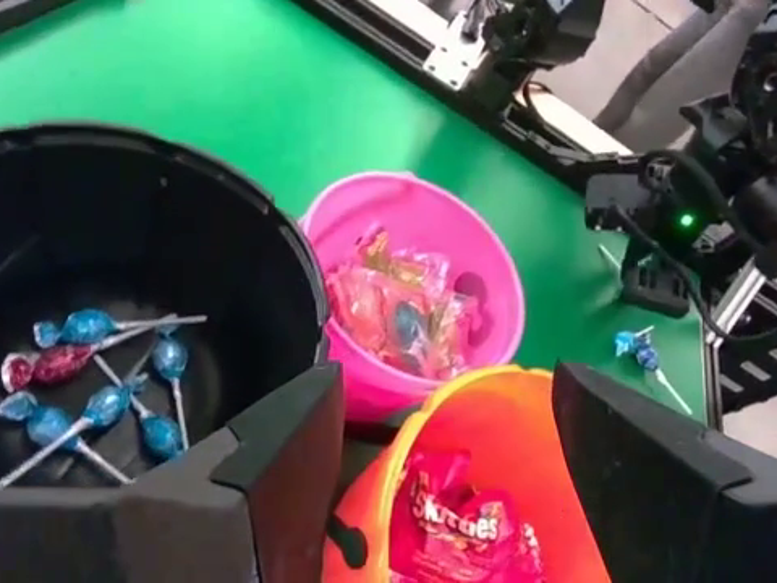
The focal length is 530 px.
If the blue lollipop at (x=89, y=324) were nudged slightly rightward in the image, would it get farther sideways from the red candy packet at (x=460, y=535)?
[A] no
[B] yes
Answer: A
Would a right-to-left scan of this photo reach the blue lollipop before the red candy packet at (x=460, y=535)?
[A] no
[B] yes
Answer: A
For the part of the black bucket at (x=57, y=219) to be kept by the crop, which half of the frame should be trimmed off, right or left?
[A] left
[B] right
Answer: B
